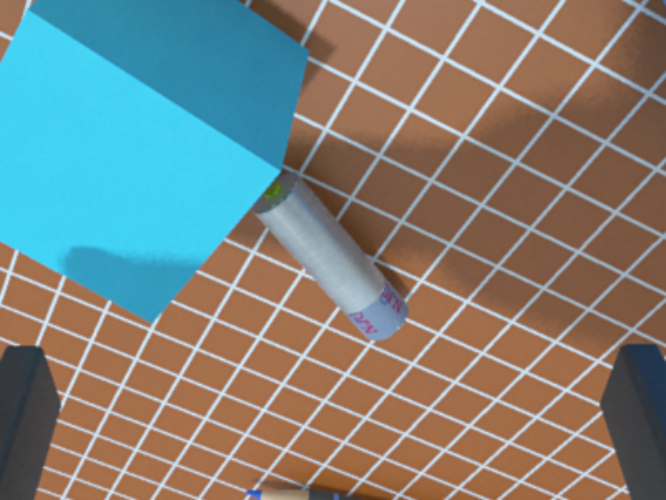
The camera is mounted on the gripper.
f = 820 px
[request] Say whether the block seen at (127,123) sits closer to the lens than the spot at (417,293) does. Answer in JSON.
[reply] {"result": true}
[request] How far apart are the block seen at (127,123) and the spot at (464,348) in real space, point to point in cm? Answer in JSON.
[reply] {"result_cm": 13.0}
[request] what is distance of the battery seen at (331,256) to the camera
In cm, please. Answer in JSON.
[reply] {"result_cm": 20.1}
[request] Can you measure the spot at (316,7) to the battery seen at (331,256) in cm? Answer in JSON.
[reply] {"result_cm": 6.0}
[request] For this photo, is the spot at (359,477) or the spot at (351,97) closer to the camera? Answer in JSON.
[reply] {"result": "spot at (351,97)"}
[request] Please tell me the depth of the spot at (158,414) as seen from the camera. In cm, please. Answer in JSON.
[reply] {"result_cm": 26.6}
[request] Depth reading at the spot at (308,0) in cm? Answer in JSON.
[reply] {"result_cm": 17.4}
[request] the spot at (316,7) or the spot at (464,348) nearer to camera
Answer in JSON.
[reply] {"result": "spot at (316,7)"}
